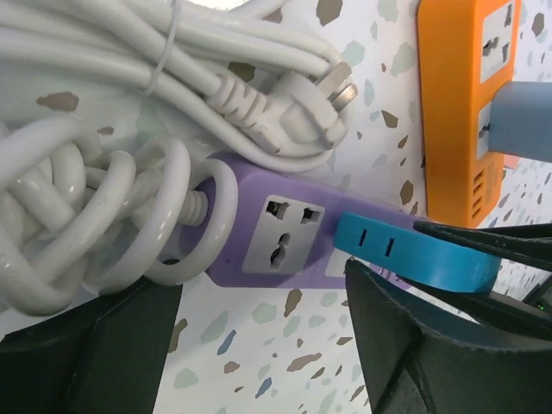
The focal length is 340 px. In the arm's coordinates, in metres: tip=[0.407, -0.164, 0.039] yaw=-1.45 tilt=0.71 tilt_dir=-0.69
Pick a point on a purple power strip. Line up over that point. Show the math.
Purple power strip: at (276, 233)
Going straight down, the gripper lands at: (262, 265)
Gap right in the image ~ 0.000 m
Gap up in the image ~ 0.020 m
Image right, in the arm's axes = (cos(yaw), sin(yaw)) = (cos(-1.45), sin(-1.45)) = (0.121, -0.993)
Image up, in the arm's axes = (-sin(yaw), cos(yaw)) = (0.993, 0.121)
Move = gap right * image right + gap up * image up = 0.000 * (0.121, -0.993) + 0.020 * (0.993, 0.121) = (0.020, 0.002) m
New position = tip + move = (0.407, -0.164) + (0.020, 0.002) = (0.427, -0.162) m
Distance to move = sqrt(0.020**2 + 0.002**2) = 0.02010 m
Lined up before the move (within 0.02 m)? 0.02010 >= 0.02, so no
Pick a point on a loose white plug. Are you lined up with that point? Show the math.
Loose white plug: at (312, 102)
Going straight down, the gripper lands at: (262, 265)
Gap right in the image ~ 0.013 m
Gap up in the image ~ 0.069 m
Image right, in the arm's axes = (cos(yaw), sin(yaw)) = (cos(-1.45), sin(-1.45)) = (0.121, -0.993)
Image up, in the arm's axes = (-sin(yaw), cos(yaw)) = (0.993, 0.121)
Move = gap right * image right + gap up * image up = 0.013 * (0.121, -0.993) + 0.069 * (0.993, 0.121) = (0.070, -0.005) m
New position = tip + move = (0.407, -0.164) + (0.070, -0.005) = (0.477, -0.169) m
Distance to move = sqrt(0.070**2 + (-0.005)**2) = 0.070 m
Lined up (within 0.02 m)? 0.070 >= 0.02, so no
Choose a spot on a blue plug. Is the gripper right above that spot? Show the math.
Blue plug: at (405, 254)
Going straight down, the gripper lands at: (262, 265)
Gap right in the image ~ 0.033 m
Gap up in the image ~ 0.017 m
Image right, in the arm's axes = (cos(yaw), sin(yaw)) = (cos(-1.45), sin(-1.45)) = (0.121, -0.993)
Image up, in the arm's axes = (-sin(yaw), cos(yaw)) = (0.993, 0.121)
Move = gap right * image right + gap up * image up = 0.033 * (0.121, -0.993) + 0.017 * (0.993, 0.121) = (0.021, -0.031) m
New position = tip + move = (0.407, -0.164) + (0.021, -0.031) = (0.428, -0.195) m
Distance to move = sqrt(0.021**2 + (-0.031)**2) = 0.037 m
Lined up (within 0.02 m)? 0.037 >= 0.02, so no
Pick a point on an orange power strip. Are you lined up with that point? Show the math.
Orange power strip: at (461, 112)
Going straight down, the gripper lands at: (262, 265)
Gap right in the image ~ 0.131 m
Gap up in the image ~ 0.061 m
Image right, in the arm's axes = (cos(yaw), sin(yaw)) = (cos(-1.45), sin(-1.45)) = (0.121, -0.993)
Image up, in the arm's axes = (-sin(yaw), cos(yaw)) = (0.993, 0.121)
Move = gap right * image right + gap up * image up = 0.131 * (0.121, -0.993) + 0.061 * (0.993, 0.121) = (0.076, -0.123) m
New position = tip + move = (0.407, -0.164) + (0.076, -0.123) = (0.483, -0.287) m
Distance to move = sqrt(0.076**2 + (-0.123)**2) = 0.145 m
Lined up (within 0.02 m)? 0.145 >= 0.02, so no
